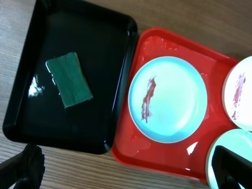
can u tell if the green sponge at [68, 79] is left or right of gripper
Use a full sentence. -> For alignment with the green sponge at [68, 79], the direction of travel is left.
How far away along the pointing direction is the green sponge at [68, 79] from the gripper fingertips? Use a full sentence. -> Measured along the approach axis, the fingertips are short of the green sponge at [68, 79] by 21.9 cm.
